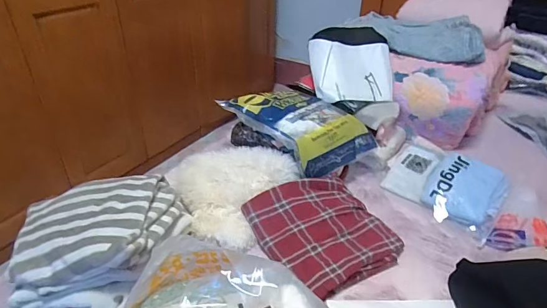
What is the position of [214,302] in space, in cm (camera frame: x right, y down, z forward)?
(-7.0, 17.8, 44.8)

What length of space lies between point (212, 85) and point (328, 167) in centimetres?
110.0

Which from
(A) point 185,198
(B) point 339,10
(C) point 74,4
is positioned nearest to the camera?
(A) point 185,198

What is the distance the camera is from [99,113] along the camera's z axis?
4.643ft

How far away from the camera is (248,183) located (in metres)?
0.915

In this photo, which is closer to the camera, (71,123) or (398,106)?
(398,106)

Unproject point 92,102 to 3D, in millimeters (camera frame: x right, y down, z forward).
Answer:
(-666, -189, 1375)

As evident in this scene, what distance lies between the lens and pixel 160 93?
1.648 meters

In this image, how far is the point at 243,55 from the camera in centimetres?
209.1

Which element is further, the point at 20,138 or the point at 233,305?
the point at 20,138

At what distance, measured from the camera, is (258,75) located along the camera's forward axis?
2280 millimetres

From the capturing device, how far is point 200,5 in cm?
171.1

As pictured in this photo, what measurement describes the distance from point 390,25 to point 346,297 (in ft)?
3.118

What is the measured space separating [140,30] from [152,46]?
82 millimetres

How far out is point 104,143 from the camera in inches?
58.43

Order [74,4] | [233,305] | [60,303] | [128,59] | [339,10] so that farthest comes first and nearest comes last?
[339,10]
[128,59]
[74,4]
[60,303]
[233,305]

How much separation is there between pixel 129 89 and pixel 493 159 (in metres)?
1.370

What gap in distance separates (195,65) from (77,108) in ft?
1.966

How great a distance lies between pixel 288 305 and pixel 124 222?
1.243ft

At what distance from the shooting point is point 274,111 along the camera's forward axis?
3.234ft

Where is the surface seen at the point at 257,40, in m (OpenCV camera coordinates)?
(-0.093, -0.662, 2.188)

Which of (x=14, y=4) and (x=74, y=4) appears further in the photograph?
(x=74, y=4)

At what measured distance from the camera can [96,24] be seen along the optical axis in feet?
4.422
